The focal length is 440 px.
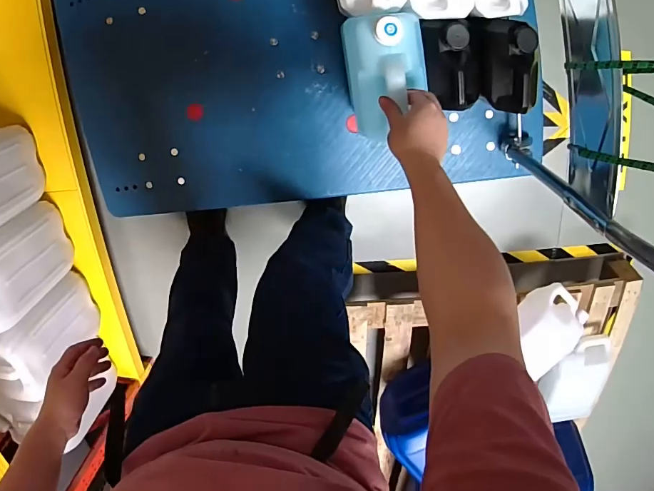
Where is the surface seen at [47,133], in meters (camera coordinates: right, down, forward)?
(-0.744, -0.300, 0.984)

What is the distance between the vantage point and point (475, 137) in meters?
0.932

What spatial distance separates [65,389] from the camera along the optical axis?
44.9 centimetres

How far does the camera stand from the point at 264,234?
120.0 cm

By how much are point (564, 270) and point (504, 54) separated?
0.869 metres

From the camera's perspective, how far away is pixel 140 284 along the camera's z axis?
52.19 inches

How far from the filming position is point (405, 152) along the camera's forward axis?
0.525 metres

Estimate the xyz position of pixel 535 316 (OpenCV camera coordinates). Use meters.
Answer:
(0.553, 0.187, 1.045)

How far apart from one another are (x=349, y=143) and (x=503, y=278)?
1.946ft

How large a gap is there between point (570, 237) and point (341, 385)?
1.030 m

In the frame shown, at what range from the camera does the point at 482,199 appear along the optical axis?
1332 millimetres

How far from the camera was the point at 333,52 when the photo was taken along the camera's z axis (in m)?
0.832

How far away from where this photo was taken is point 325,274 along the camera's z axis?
0.735 meters

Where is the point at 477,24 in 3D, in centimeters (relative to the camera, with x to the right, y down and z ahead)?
(27.8, -35.6, 65.0)

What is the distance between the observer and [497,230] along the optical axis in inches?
50.58

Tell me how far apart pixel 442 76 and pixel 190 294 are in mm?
664

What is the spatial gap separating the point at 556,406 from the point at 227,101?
4.321 ft
